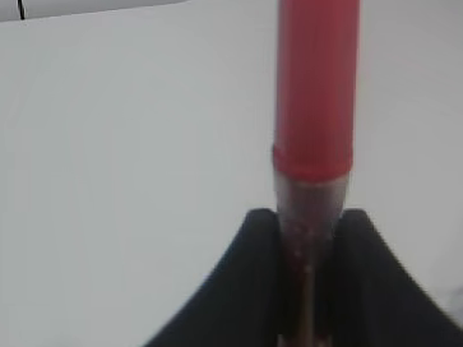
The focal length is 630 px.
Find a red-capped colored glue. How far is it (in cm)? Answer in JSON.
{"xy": [318, 8], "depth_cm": 9.5}
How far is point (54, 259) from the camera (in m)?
0.426
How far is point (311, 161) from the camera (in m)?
0.103
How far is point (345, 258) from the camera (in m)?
0.100
